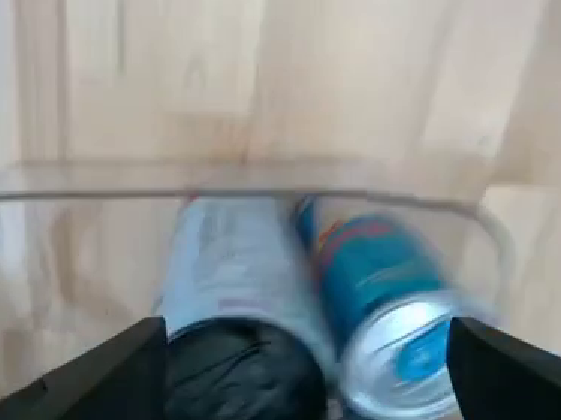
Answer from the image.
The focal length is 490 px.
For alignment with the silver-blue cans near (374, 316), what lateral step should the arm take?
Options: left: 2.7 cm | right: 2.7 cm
right: 2.7 cm

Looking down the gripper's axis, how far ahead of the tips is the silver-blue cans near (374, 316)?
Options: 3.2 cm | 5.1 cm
5.1 cm

